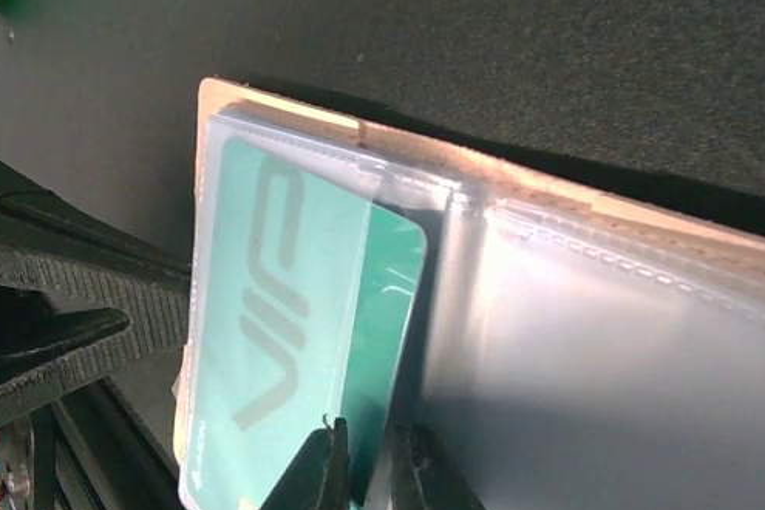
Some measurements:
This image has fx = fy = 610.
To center the teal credit card on the gripper's axis, what sideways and vertical motion is required? No need to be exact.
13 mm to the left / 12 mm up

Looking down the gripper's axis, how far ahead of the tips is the teal credit card? No need to be exact.
21 mm

